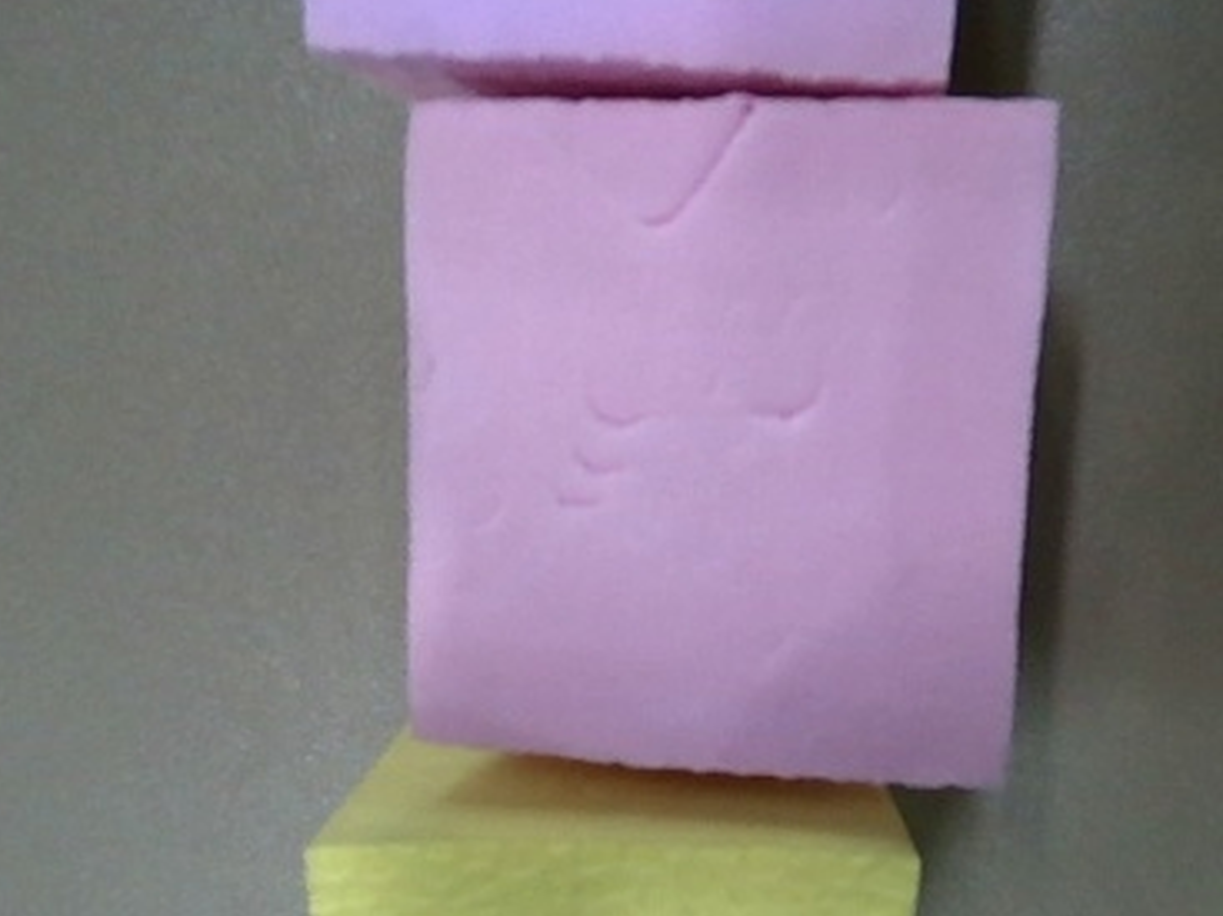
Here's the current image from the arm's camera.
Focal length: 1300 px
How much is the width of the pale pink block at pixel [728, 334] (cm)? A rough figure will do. 6 cm
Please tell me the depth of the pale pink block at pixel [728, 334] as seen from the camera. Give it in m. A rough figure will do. 0.12 m
